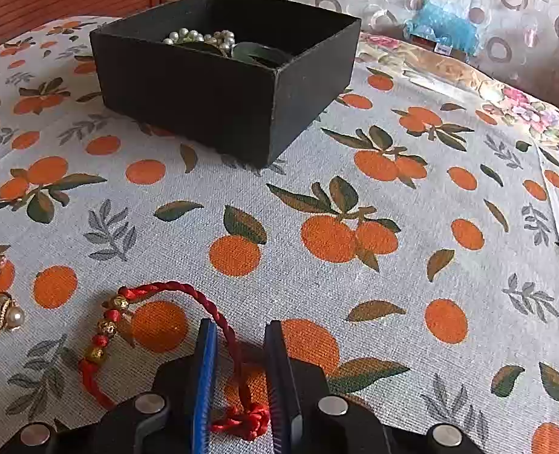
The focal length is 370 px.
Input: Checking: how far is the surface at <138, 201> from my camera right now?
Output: 16.8 cm.
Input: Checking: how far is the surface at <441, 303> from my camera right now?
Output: 14.7 cm.
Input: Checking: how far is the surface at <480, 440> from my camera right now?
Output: 10.8 cm.
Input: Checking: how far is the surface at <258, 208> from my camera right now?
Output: 17.2 cm.
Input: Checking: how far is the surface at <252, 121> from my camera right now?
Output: 17.2 cm.
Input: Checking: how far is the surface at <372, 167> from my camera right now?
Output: 20.3 cm.
